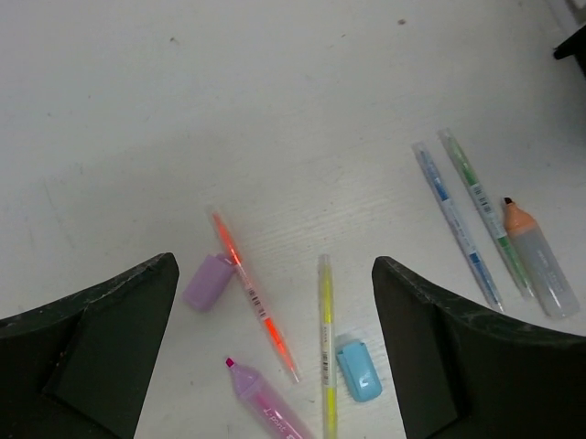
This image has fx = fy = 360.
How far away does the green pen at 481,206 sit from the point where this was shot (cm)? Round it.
30 cm
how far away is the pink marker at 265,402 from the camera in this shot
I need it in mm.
267 mm
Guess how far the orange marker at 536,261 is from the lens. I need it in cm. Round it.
29 cm
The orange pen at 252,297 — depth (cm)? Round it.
29 cm
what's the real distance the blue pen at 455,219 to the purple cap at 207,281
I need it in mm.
207 mm
